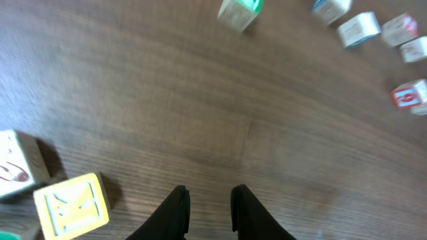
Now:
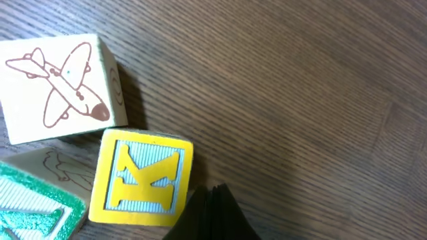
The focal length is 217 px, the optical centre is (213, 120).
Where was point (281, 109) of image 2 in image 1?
[167, 143]
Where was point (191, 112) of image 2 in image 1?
[98, 159]
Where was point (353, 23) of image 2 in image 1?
[210, 75]
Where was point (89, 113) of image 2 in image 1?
[14, 179]
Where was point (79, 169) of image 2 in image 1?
[13, 219]
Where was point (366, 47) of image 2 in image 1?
[222, 88]
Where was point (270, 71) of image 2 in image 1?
[154, 119]
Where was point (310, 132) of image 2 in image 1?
[192, 153]
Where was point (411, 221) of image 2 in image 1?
[281, 197]
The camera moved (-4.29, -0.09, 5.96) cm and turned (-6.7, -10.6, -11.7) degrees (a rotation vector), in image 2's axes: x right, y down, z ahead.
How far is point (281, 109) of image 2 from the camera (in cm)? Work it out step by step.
Same point in image 1: (167, 143)
Lens distortion: small
Corrected for the turn = (167, 143) rotated by (6.7, 10.6, 11.7) degrees = (207, 112)
Parallax in x = 207 - 281 = -74 px
Pixels from centre = 207 - 213 = -6 px
Depth = (focal length * move right - pixels from centre * move ahead) / parallax = (217 * (-4.29) - (-6) * 5.96) / (-74) = (-930.93 - (-35.76)) / (-74) = -895.17 / (-74) = 12.1 cm
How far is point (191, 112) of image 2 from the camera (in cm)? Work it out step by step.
Same point in image 1: (98, 159)
Lens distortion: small
Corrected for the turn = (98, 159) rotated by (6.7, 10.6, 11.7) degrees = (143, 113)
Parallax in x = 143 - 191 = -48 px
Pixels from centre = 143 - 213 = -70 px
Depth = (focal length * move right - pixels from centre * move ahead) / parallax = (217 * (-4.29) - (-70) * 5.96) / (-48) = (-930.93 - (-417.2)) / (-48) = -513.73 / (-48) = 10.7 cm
